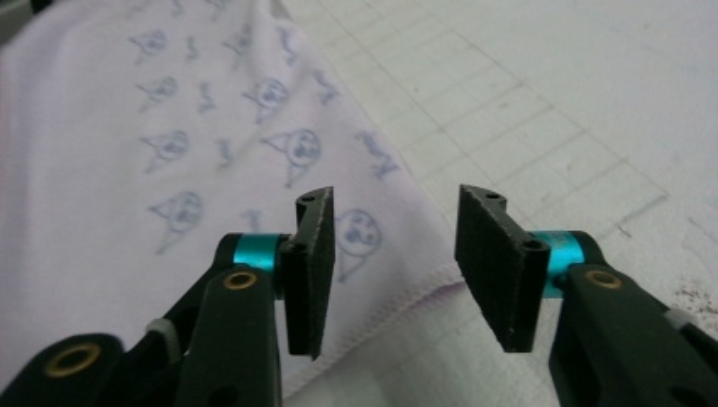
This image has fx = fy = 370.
Is the surface at (358, 329) further back in the scene than the cloth located at (127, 153)? No
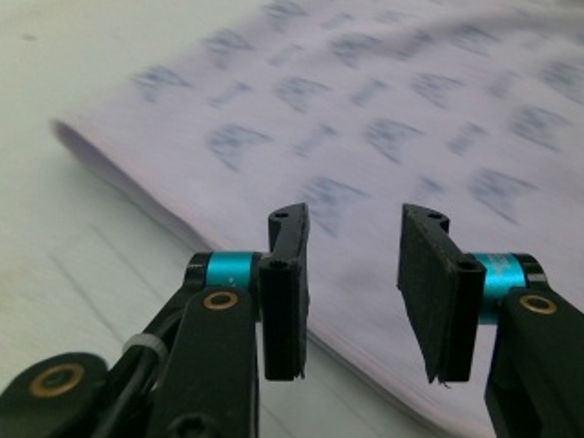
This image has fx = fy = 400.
Is the cloth located at (438, 137) further back in the scene than the surface at (174, 239)? Yes
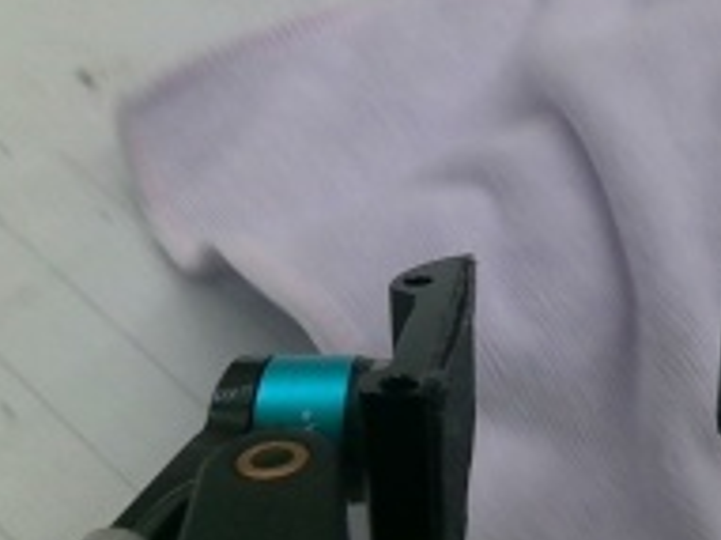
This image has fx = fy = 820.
Is the surface at (368, 35) further back in the scene than the surface at (537, 496)? Yes
